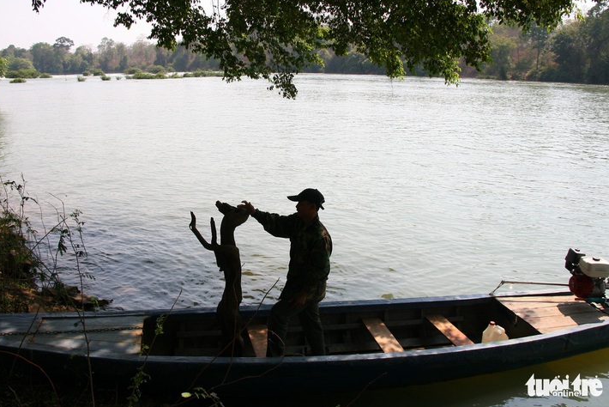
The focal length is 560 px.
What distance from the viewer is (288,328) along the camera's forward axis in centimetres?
664

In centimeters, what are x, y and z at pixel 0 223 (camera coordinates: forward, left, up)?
(857, 468, -31)

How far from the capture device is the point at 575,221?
1432 cm

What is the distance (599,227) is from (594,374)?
7.72 meters

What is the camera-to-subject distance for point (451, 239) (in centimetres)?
1273

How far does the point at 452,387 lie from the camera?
21.8ft

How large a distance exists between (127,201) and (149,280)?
599cm

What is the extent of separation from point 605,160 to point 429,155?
268 inches

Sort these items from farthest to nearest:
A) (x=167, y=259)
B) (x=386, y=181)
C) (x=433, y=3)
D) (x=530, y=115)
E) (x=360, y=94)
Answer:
(x=360, y=94)
(x=530, y=115)
(x=386, y=181)
(x=167, y=259)
(x=433, y=3)

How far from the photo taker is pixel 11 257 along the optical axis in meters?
8.16

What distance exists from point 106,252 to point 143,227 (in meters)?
1.95

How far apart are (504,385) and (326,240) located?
3.23 m

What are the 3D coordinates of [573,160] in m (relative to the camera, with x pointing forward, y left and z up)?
(22.01, -10.64, 1.68)

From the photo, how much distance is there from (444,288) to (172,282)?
4920 millimetres

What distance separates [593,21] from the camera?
74880 mm

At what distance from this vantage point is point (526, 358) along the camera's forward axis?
6.32m

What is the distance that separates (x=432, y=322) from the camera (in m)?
6.91

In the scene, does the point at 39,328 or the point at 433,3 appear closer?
the point at 39,328

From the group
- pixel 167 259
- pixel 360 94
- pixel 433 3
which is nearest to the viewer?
pixel 433 3

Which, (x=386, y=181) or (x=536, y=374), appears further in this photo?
(x=386, y=181)

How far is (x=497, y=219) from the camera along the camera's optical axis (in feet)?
46.8

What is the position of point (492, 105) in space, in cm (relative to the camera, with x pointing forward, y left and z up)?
(4404, -1491, 778)
